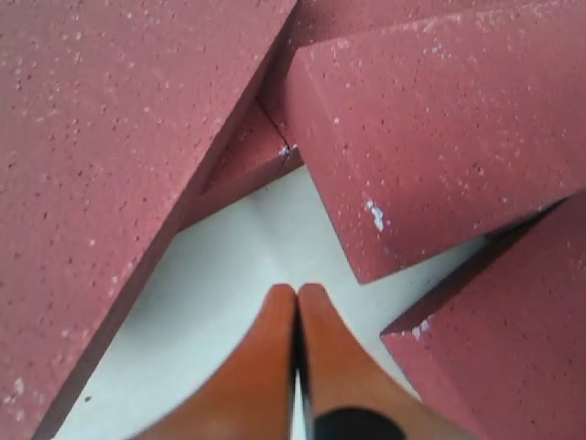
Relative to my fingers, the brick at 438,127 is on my right.
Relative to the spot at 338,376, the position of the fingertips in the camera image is higher.
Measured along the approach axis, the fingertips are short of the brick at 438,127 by 4.5 in.
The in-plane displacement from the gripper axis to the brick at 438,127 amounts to 2.7 in right and 1.1 in up.
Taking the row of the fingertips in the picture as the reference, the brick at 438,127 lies above it.
